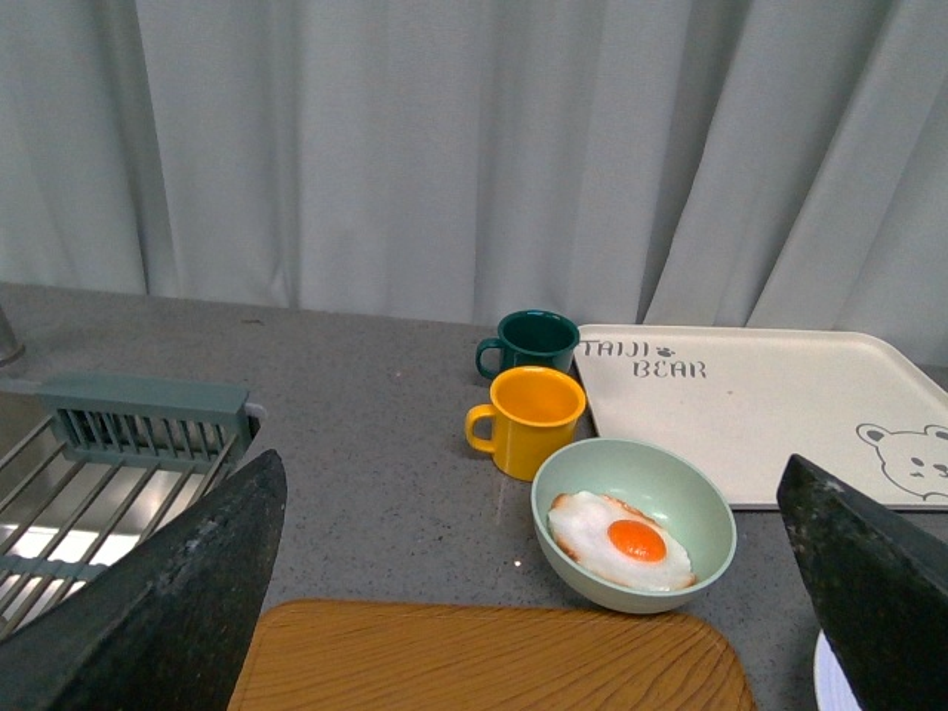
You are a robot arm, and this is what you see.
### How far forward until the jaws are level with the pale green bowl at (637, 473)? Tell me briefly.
About 265 mm along the axis.

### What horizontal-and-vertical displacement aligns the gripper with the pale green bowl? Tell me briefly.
114 mm right and 226 mm down in the gripper's frame.

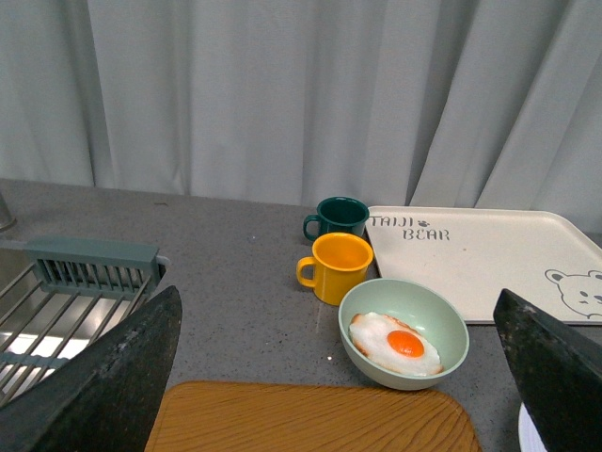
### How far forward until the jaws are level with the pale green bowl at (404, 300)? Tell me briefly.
About 264 mm along the axis.

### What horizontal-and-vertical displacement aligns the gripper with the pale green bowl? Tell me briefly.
114 mm right and 226 mm down in the gripper's frame.

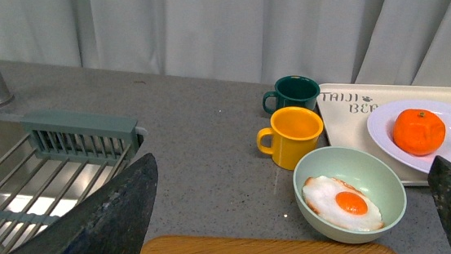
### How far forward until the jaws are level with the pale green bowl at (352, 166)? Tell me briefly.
About 265 mm along the axis.

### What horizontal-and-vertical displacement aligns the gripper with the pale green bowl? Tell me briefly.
116 mm right and 226 mm down in the gripper's frame.

